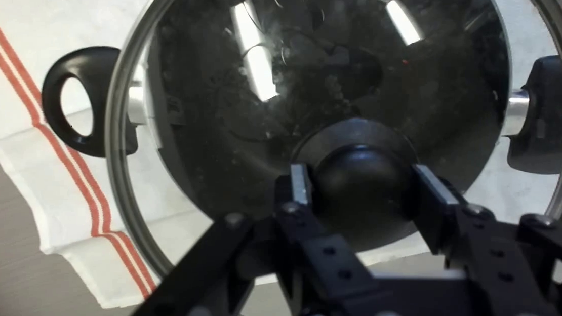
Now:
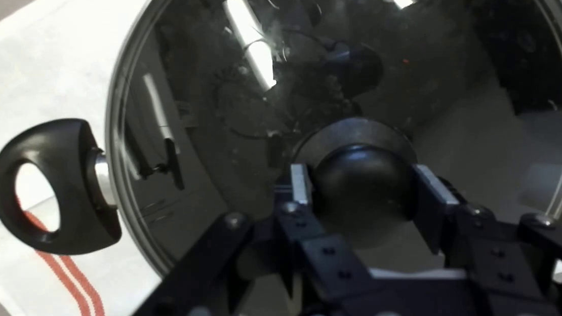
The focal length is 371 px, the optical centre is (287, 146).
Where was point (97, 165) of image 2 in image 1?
[129, 88]
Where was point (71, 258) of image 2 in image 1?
[88, 167]
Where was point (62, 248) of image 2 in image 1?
[91, 151]
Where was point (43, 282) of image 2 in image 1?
[61, 184]
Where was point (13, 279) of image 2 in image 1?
[37, 178]
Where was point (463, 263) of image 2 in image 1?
on the gripper
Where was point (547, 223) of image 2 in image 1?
on the gripper
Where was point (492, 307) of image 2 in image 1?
on the gripper
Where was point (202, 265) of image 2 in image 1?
on the gripper
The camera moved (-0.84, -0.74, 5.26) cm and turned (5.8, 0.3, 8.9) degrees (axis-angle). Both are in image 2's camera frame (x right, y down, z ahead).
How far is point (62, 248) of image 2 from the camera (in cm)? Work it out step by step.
Same point in image 1: (91, 151)
Lens distortion: small
Corrected for the turn = (91, 151) rotated by (-5.8, -0.3, -8.9) degrees = (93, 220)
Disparity in x = 93 - 62 = 31 px
Pixels from centre = 93 - 287 = -194 px
Depth = (focal length * move right - pixels from centre * move ahead) / disparity = (371 * (-0.84) - (-194) * 5.26) / 31 = (-311.64 - (-1020.44)) / 31 = 708.8 / 31 = 22.9 cm
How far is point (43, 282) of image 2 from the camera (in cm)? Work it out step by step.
Same point in image 1: (61, 184)
Lens distortion: small
Corrected for the turn = (61, 184) rotated by (-5.8, -0.3, -8.9) degrees = (65, 258)
Disparity in y = 258 - 282 = -24 px
Pixels from centre = 258 - 146 = 112 px
Depth = (focal length * move down - pixels from centre * move ahead) / disparity = (371 * (-0.74) - 112 * 5.26) / (-24) = (-274.54 - 589.12) / (-24) = -863.66 / (-24) = 36.0 cm
